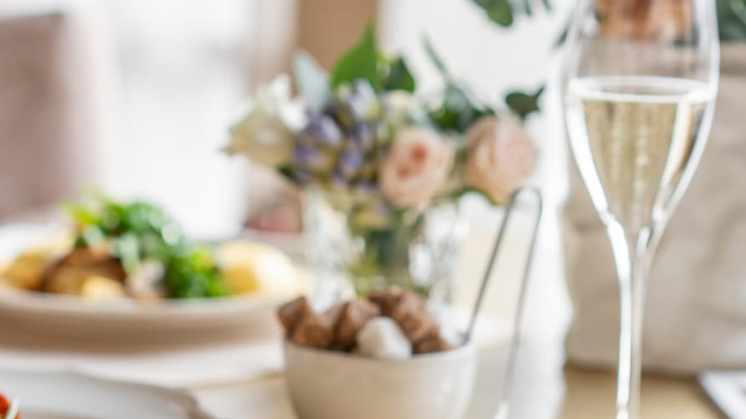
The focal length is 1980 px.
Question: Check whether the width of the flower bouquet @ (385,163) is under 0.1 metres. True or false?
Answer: false

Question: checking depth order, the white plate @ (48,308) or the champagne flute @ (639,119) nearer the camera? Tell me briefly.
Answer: It's the champagne flute.

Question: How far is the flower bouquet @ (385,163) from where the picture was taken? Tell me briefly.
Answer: It's roughly 1.127 metres from the lens.

